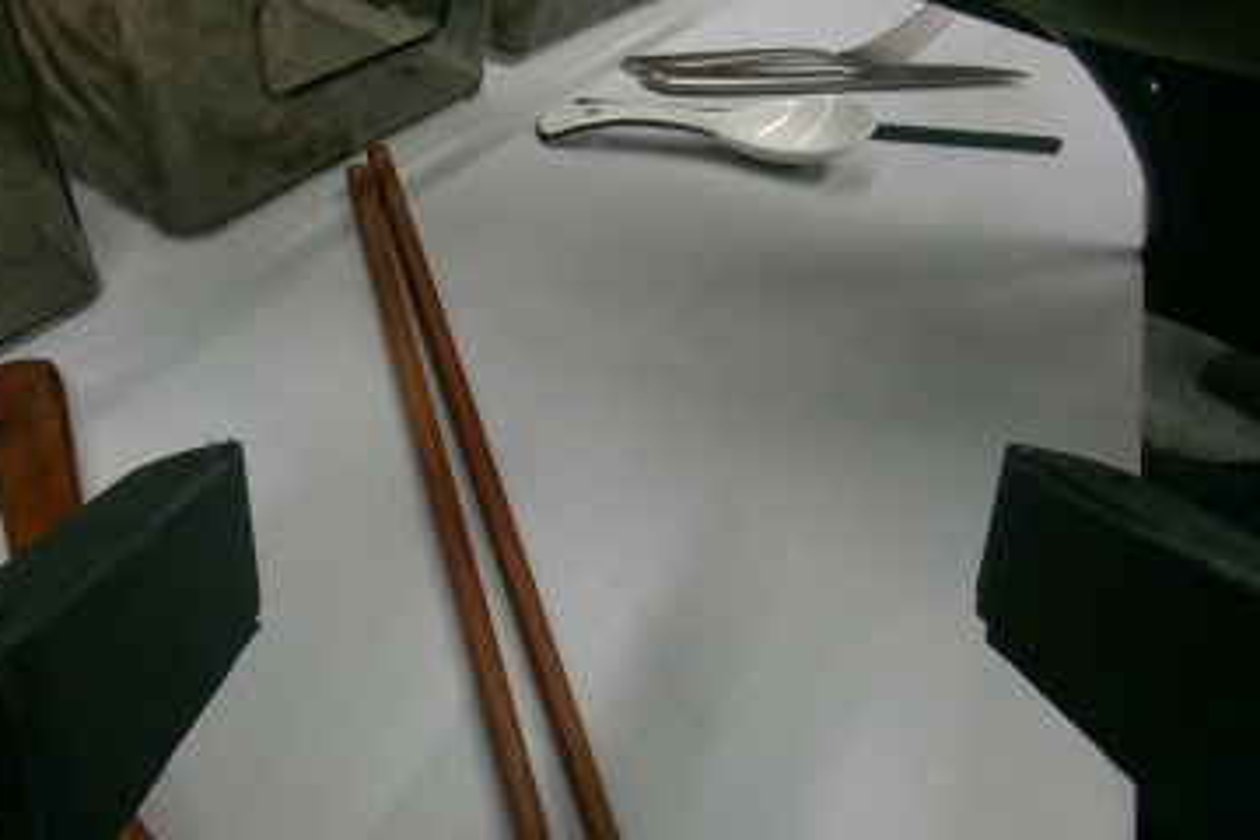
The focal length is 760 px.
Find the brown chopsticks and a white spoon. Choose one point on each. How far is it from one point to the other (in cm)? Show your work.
Brown chopsticks: pixel (442, 477), depth ≈ 17.5 cm
White spoon: pixel (785, 124), depth ≈ 30.5 cm
Difference across the image ≈ 17.8 cm
Depth difference = 30.5 - 17.5 = 13.0 cm
Total distance = √(difference across the image² + depth difference²) = √(17.8² + 13.0²) = 22.0 cm
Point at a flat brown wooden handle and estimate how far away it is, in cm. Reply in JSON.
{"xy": [26, 449], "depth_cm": 15.9}
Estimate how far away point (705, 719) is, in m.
0.152
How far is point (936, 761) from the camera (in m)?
0.153
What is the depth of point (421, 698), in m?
0.145
